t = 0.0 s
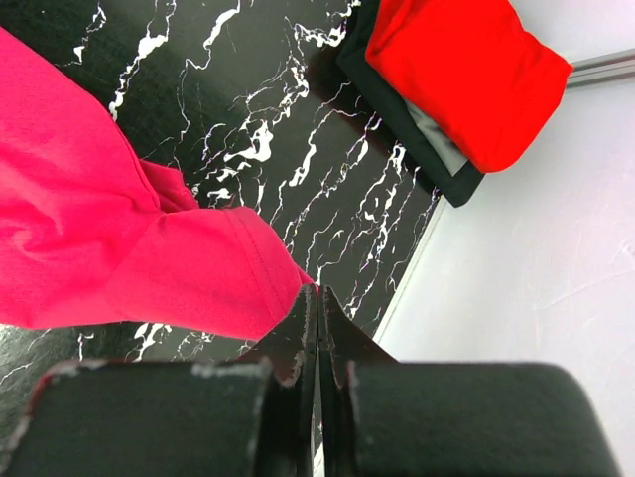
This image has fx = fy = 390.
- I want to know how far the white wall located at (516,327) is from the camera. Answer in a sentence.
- From the lens, the white wall located at (516,327) is about 440 millimetres away.
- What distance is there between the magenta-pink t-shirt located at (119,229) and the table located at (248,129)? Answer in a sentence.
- The real-world distance between the magenta-pink t-shirt located at (119,229) and the table located at (248,129) is approximately 168 millimetres.
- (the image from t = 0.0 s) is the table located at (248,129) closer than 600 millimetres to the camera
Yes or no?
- Yes
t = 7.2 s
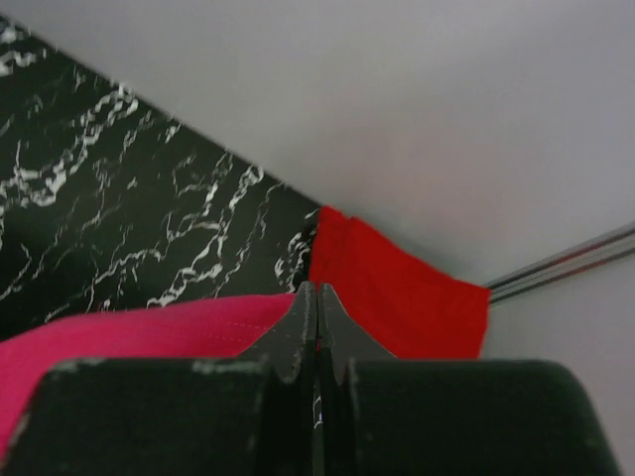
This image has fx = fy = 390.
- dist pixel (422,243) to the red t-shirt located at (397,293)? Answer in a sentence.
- As the crow flies, pixel (422,243) to the red t-shirt located at (397,293) is 141 millimetres.
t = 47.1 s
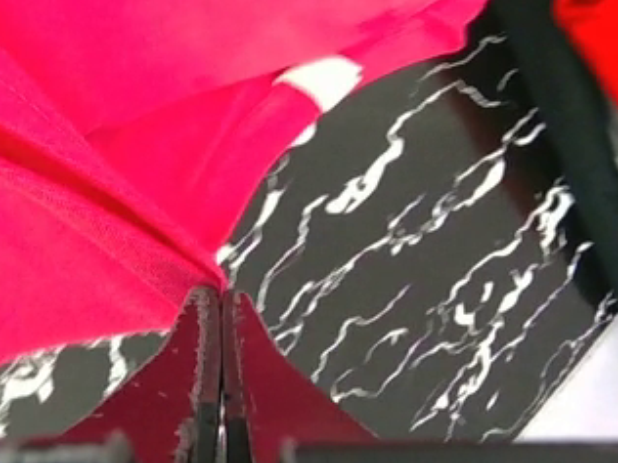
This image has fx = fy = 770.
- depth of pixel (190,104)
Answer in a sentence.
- From the lens, pixel (190,104) is about 323 millimetres away.
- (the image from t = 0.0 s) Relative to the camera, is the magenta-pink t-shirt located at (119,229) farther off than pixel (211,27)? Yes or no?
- No
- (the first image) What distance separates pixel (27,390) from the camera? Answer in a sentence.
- The z-distance from the camera to pixel (27,390) is 306 millimetres.
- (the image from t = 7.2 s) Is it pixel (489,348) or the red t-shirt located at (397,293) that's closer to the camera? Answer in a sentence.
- Between pixel (489,348) and the red t-shirt located at (397,293), the lens is nearest to the red t-shirt located at (397,293).
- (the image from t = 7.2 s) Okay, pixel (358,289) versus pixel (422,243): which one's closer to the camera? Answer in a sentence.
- From the camera's viewpoint, the closer of pixel (358,289) and pixel (422,243) is pixel (358,289).
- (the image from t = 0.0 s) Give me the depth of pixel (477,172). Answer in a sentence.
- In camera coordinates, pixel (477,172) has a depth of 518 millimetres.
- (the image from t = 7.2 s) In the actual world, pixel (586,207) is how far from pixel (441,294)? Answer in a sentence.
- The direct distance between pixel (586,207) and pixel (441,294) works out to 200 millimetres.
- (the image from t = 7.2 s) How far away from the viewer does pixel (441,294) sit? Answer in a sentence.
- The scene depth at pixel (441,294) is 525 millimetres.
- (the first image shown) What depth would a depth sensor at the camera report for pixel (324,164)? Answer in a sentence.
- The distance from the camera to pixel (324,164) is 431 millimetres.
